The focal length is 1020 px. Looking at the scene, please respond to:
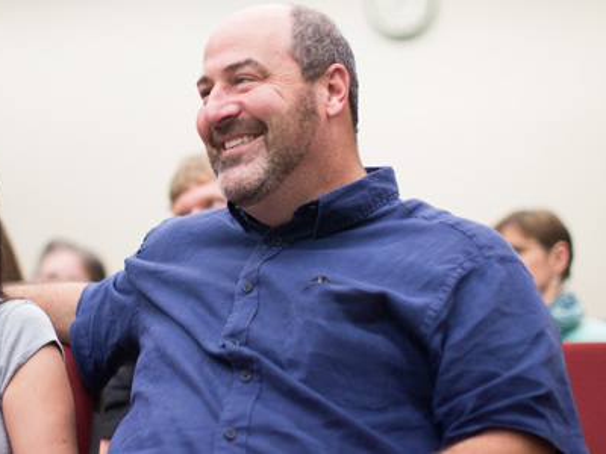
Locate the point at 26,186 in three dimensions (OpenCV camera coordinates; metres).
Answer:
(-1.35, -0.20, 4.90)

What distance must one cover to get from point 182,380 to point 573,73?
12.0 ft

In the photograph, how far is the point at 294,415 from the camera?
1430 mm

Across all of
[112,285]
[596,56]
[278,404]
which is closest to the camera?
[278,404]

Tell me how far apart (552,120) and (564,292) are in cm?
177

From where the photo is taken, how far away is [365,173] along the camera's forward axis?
171cm

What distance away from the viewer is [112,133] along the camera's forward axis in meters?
4.92

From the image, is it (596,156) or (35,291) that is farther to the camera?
(596,156)

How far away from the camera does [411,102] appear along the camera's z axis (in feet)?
16.0

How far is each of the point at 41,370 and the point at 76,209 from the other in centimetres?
343

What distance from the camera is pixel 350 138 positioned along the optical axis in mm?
1714

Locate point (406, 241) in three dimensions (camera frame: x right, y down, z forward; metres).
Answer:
(0.15, 0.02, 1.52)

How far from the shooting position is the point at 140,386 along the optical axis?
1.57 meters

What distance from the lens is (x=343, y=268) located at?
1.52m

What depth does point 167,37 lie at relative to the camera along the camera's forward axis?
4.91m

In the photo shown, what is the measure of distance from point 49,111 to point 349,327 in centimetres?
374

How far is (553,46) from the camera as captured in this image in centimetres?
479

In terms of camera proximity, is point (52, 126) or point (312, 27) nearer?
point (312, 27)

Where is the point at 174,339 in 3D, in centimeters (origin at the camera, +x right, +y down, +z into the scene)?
(-20, 18, 157)

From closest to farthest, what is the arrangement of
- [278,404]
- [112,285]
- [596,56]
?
[278,404] < [112,285] < [596,56]

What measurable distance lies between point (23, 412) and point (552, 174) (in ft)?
12.0

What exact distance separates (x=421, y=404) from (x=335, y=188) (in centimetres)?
38

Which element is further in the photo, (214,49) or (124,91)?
(124,91)
